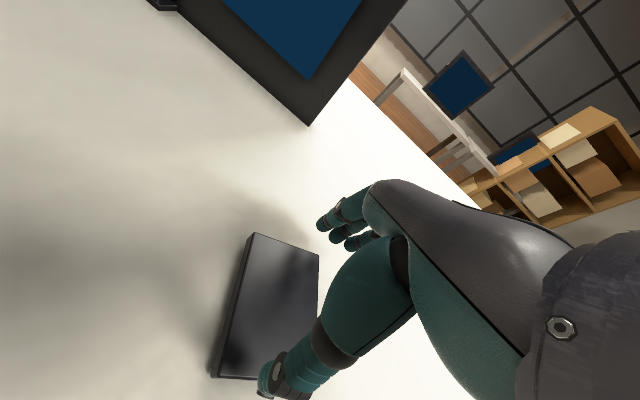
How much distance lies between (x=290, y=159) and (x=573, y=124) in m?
3.440

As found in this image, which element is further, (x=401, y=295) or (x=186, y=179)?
(x=186, y=179)

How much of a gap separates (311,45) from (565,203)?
4045 millimetres

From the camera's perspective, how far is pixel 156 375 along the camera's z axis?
0.131 m

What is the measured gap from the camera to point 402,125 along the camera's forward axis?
3.610 m

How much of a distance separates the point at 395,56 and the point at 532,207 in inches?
124.29

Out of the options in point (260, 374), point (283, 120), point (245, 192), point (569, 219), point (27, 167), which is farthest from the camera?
point (569, 219)

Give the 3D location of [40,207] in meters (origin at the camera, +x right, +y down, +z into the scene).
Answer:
(-0.168, 0.004, 0.138)

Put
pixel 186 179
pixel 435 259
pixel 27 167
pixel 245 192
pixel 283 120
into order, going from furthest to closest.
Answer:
pixel 283 120 > pixel 245 192 > pixel 186 179 > pixel 27 167 > pixel 435 259

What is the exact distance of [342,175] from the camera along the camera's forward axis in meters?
0.361

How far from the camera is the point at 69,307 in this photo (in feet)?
0.409

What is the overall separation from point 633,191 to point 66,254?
13.645 feet

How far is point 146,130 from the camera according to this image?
0.671 ft

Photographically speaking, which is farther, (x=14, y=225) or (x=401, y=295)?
(x=14, y=225)

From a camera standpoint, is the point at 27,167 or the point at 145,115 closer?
the point at 27,167

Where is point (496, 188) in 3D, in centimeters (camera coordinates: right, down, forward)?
(239.8, -15.6, 312.6)

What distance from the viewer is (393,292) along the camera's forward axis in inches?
2.96

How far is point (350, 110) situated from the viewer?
1.730ft

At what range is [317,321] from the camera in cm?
9.9

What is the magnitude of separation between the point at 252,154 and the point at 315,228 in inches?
4.44

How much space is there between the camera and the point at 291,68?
326mm

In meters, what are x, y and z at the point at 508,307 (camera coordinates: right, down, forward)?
(0.038, 0.022, 0.046)

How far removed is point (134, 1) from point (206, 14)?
8.0cm
